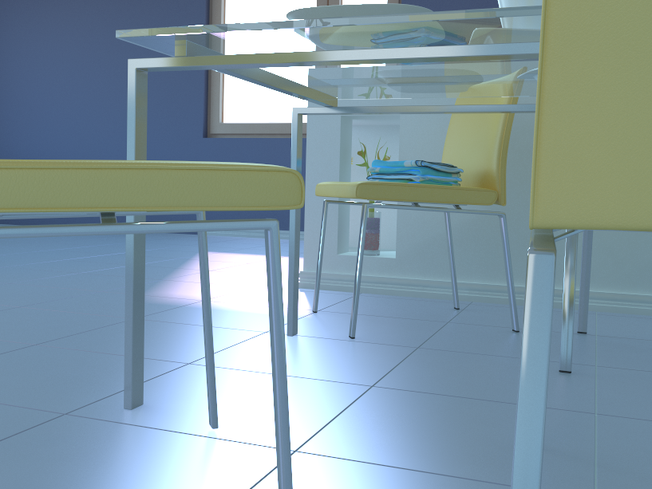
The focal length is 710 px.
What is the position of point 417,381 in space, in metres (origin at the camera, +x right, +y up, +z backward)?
(0.17, -0.26, -1.34)

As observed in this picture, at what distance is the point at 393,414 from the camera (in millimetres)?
1146

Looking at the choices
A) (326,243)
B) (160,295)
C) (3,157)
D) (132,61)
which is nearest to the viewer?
(132,61)

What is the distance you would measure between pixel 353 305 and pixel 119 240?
315 centimetres

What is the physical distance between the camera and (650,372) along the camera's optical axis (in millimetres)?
1453

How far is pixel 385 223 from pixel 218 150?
8.59ft

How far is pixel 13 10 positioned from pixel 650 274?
17.7ft

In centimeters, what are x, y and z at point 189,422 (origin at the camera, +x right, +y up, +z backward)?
(-21, -27, -109)

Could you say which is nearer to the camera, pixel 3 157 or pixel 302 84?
pixel 302 84

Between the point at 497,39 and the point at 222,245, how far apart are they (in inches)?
138

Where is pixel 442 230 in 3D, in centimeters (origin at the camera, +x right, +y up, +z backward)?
(39, 5, -238)

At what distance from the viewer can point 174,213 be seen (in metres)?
1.00

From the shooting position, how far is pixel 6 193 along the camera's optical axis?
1.97 ft

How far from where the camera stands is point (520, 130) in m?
2.26

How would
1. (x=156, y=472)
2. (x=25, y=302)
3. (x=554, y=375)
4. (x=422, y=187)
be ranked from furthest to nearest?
1. (x=25, y=302)
2. (x=422, y=187)
3. (x=554, y=375)
4. (x=156, y=472)

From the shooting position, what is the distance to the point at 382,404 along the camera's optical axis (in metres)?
1.20

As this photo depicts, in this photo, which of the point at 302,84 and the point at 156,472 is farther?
the point at 302,84

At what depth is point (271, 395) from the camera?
1.24m

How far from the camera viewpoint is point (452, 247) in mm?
2145

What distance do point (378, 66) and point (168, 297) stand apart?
4.24ft

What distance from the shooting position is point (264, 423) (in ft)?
3.58

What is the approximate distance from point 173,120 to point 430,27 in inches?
180

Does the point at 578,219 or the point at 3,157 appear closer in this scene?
the point at 578,219
